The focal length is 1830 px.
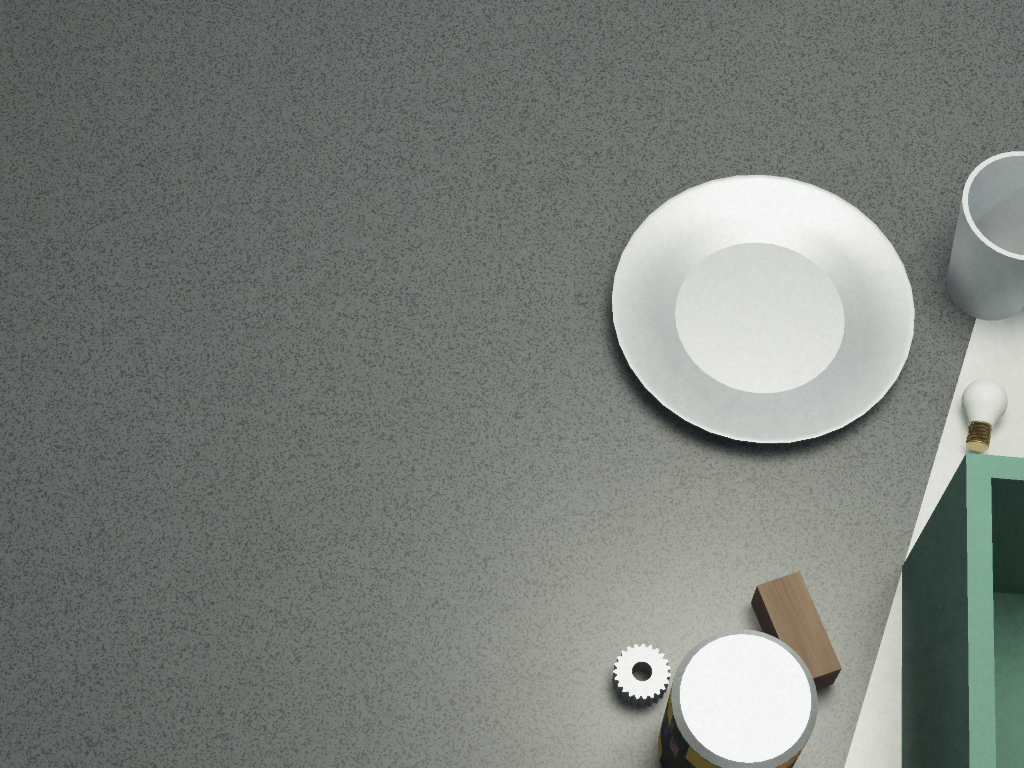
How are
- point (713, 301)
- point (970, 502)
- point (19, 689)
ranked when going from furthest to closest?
point (713, 301) → point (19, 689) → point (970, 502)

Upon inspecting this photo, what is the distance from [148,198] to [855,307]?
17.83 inches

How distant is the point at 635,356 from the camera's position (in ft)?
3.627

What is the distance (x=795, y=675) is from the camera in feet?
3.046

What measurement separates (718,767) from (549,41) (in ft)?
1.733

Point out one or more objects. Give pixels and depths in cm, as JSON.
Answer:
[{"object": "can", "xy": [738, 705], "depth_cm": 92.2}, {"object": "plate", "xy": [763, 308], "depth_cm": 113.5}]

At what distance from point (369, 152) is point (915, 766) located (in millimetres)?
515

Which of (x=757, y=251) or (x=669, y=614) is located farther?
(x=757, y=251)

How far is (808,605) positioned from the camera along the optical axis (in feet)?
3.367

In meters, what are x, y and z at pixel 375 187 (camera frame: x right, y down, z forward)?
(-0.088, -0.126, 1.178)

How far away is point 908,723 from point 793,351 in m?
0.241

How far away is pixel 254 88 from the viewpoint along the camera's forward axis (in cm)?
121.1

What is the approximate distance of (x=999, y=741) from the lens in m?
1.020

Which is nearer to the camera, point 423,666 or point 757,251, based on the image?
point 423,666

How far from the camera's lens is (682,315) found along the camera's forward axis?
113.4 cm

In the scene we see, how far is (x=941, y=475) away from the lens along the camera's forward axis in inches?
42.95

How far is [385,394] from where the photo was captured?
1.117 meters

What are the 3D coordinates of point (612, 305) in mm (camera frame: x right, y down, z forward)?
(61, -48, 1119)
